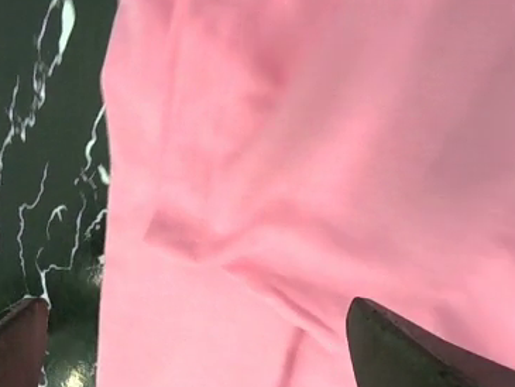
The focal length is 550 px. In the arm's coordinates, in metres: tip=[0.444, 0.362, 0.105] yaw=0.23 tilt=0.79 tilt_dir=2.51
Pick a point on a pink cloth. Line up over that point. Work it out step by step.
Pink cloth: pixel (376, 95)
Going straight down, the gripper lands at: (324, 226)
Gap right in the image ≈ 0.017 m
Gap up in the image ≈ 0.052 m
Image right, in the arm's axes = (cos(yaw), sin(yaw)) = (cos(0.23), sin(0.23)) = (0.974, 0.228)
Image up, in the arm's axes = (-sin(yaw), cos(yaw)) = (-0.228, 0.974)
Move = gap right * image right + gap up * image up = 0.017 * (0.974, 0.228) + 0.052 * (-0.228, 0.974) = (0.005, 0.055) m
Target = tip + move = (0.444, 0.362) + (0.005, 0.055) = (0.449, 0.417) m
Distance to move = sqrt(0.005^2 + 0.055^2) = 0.055 m
Lined up before the move (within 0.02 m)? 0.055 >= 0.02, so no
